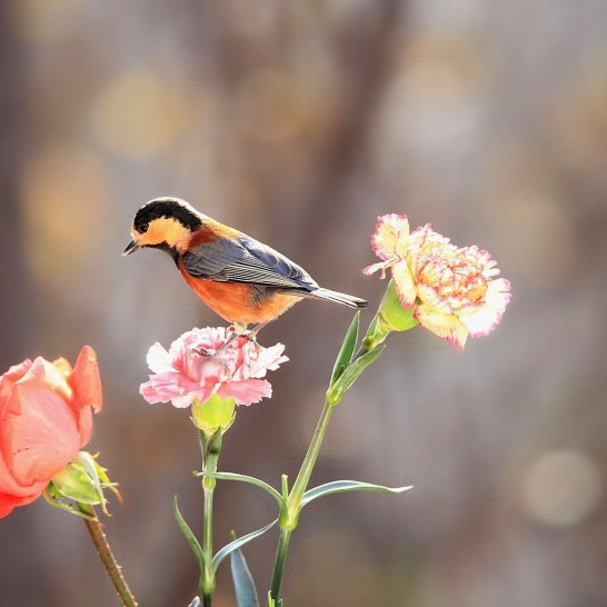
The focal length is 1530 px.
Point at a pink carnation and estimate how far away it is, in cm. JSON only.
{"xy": [210, 372], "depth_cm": 73.1}
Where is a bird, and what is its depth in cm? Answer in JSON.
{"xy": [227, 266], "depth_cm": 81.8}
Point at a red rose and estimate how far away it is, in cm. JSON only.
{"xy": [21, 433], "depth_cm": 69.7}
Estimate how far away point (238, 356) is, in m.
0.748
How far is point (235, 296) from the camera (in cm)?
81.7
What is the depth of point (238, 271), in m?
0.820
